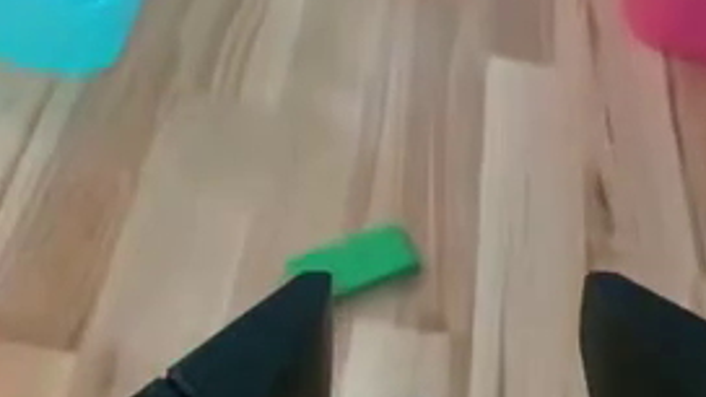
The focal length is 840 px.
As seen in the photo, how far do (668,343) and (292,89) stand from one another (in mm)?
290

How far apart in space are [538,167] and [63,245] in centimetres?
19.2

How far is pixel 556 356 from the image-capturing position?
1.012 ft

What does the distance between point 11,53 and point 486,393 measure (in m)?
0.226

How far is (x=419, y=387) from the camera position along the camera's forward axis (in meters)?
0.295

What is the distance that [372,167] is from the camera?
1.127ft

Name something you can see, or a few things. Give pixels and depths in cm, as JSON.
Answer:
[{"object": "green eraser", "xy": [351, 258], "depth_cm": 31.3}]

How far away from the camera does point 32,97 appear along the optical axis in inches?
13.27

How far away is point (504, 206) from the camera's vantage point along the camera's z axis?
13.48 inches

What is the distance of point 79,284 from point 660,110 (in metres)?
0.264

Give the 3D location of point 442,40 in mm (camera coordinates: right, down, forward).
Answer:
(42, -74, 389)

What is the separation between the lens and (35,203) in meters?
0.312

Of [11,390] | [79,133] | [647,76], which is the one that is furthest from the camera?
[647,76]

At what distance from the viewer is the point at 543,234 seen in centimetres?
33.8

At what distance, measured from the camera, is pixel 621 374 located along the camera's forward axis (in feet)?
0.297

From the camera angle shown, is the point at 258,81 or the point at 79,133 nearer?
the point at 79,133

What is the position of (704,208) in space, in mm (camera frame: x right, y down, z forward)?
(153, 4, 357)

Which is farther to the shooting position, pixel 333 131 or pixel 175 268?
pixel 333 131
